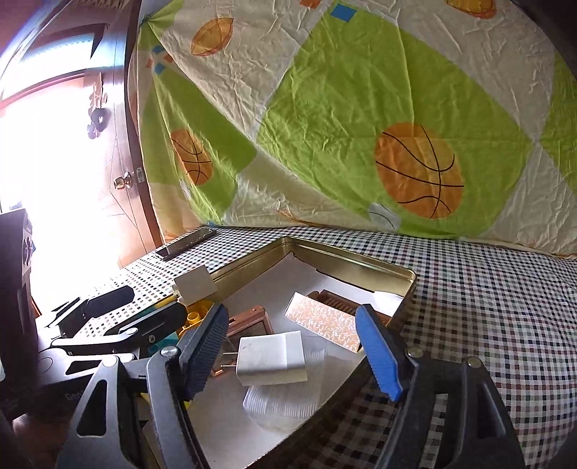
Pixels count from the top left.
Input: Camera-to-patterned orange box at (325, 321) range?
Output: 6.6 inches
Input: What depth would a depth sensor at the camera report for the tin at (325, 249)?
Output: 11.3 inches
Input: farther from camera: point (271, 170) than the white charger at (271, 357)? True or false?
Output: True
Input: What's farther from the viewpoint: point (192, 354) or point (362, 391)?
Output: Point (362, 391)
